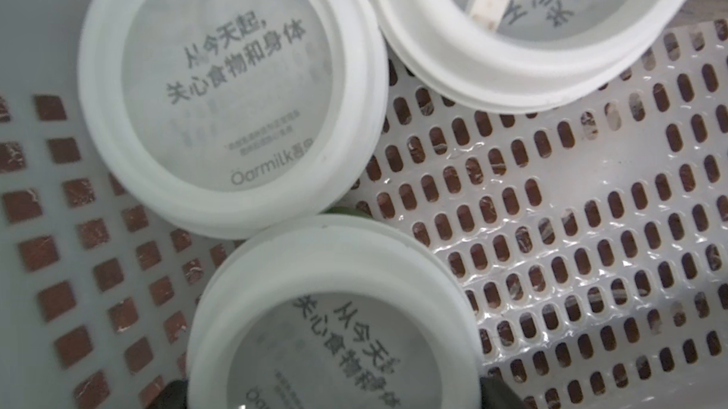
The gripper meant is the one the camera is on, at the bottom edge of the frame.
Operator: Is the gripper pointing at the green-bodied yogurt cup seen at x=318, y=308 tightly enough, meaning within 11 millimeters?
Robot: no
